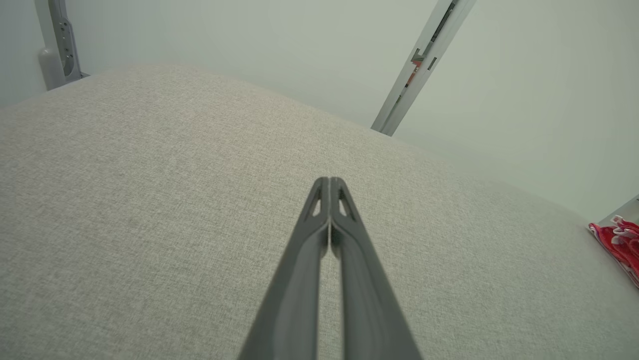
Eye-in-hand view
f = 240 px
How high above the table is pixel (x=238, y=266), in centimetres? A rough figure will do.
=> approx. 0 centimeters
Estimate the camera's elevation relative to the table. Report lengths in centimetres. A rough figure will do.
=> approx. 19 centimeters
